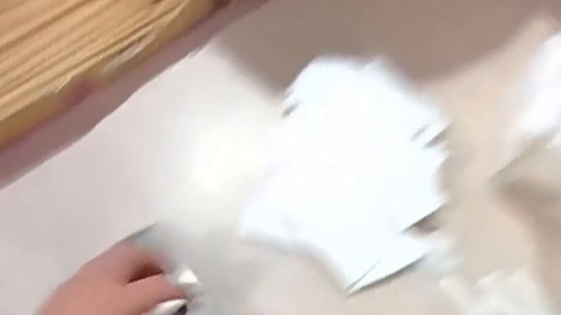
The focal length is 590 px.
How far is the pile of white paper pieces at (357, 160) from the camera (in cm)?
52.6
